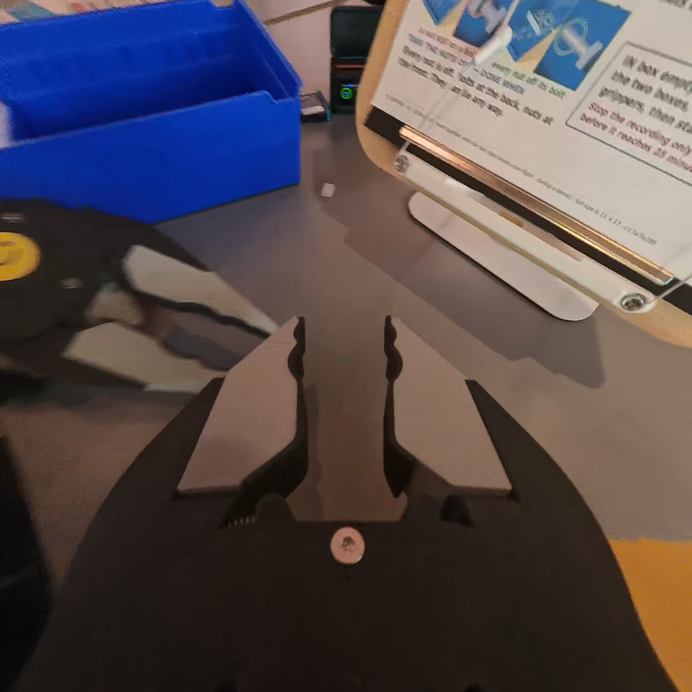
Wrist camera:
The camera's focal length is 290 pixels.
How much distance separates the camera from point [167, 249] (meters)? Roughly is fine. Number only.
0.17

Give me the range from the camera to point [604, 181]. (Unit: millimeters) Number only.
185

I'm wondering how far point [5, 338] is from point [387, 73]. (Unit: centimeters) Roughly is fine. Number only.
31

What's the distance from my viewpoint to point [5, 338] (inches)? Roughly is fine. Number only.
5

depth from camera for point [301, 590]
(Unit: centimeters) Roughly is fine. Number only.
4

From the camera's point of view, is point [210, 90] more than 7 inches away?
yes

